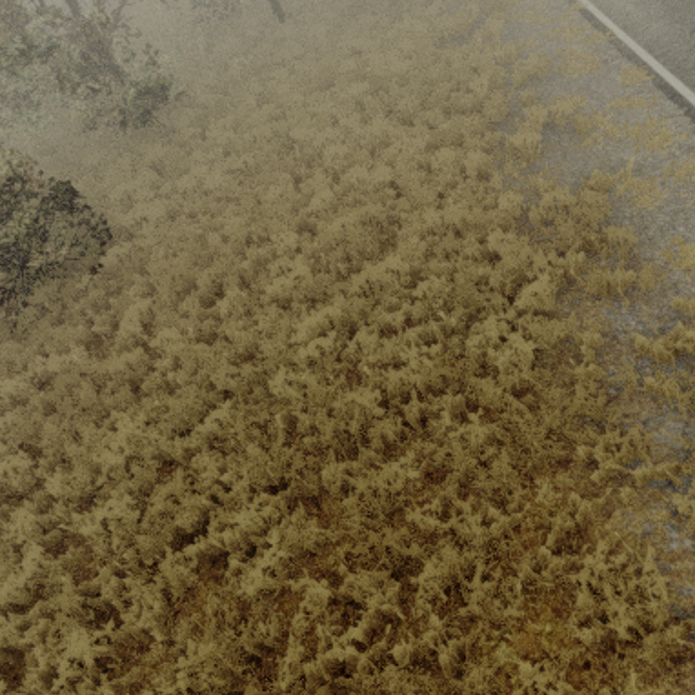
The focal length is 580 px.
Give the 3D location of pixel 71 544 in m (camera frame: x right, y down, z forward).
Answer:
(-3.37, 2.39, 7.76)

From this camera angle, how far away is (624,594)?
5.15 metres

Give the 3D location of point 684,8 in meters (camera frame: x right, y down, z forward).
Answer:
(7.62, -7.66, 11.91)

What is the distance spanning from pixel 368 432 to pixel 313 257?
13.7 ft

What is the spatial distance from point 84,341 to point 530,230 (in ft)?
26.6

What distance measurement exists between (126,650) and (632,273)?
7.45 m

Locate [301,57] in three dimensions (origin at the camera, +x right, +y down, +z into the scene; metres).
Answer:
(-1.43, -9.20, 17.70)

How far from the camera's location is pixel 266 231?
10865 mm

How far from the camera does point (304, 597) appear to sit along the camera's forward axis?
21.4 ft

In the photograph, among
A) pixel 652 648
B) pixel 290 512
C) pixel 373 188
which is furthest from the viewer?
pixel 373 188

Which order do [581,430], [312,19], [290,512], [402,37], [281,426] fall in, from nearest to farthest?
1. [581,430]
2. [290,512]
3. [281,426]
4. [402,37]
5. [312,19]

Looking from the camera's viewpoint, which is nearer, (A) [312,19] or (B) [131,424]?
(B) [131,424]

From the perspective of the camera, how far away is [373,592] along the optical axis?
19.8ft

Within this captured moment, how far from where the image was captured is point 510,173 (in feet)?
33.4

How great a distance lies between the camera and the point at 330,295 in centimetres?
968

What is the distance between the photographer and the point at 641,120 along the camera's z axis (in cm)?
999

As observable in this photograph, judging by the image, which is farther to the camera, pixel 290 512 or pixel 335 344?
pixel 335 344

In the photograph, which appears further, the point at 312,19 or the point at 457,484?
the point at 312,19

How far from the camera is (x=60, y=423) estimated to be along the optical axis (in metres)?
9.35

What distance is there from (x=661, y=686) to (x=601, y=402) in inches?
98.8

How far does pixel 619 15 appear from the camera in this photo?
503 inches

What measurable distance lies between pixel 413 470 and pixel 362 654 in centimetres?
191

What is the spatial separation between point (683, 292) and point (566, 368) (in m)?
2.01
